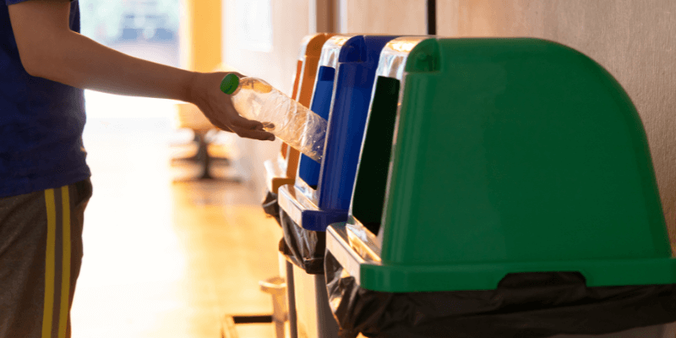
1. How far off is the clear plastic bottle at (278, 114) from whoever took this picture?
Somewhere near 6.6 feet.
2. With the gripper opened to 0.1 feet, will the clear plastic bottle at (278, 114) fit between the fingers? Return a boolean.
false
3. Estimate the distance from the camera to the bin opening slot at (376, 155).
I'd estimate 5.5 feet.
4. What is the real-world size of the bin opening slot at (376, 155) at its longest?
Estimated 0.8 feet.
